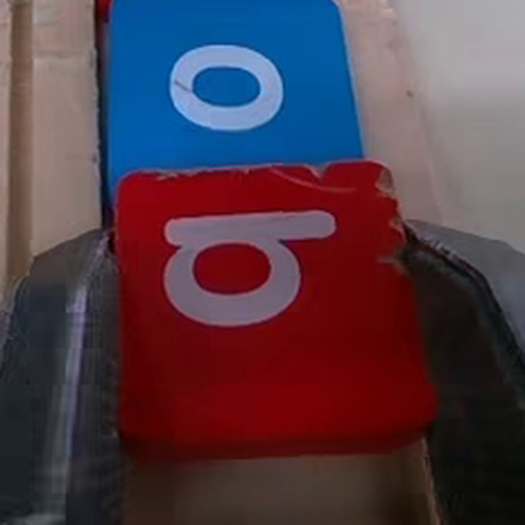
1. How much is the width of the block near (268,304)?
[A] 1.1 in
[B] 2.4 in
[A]
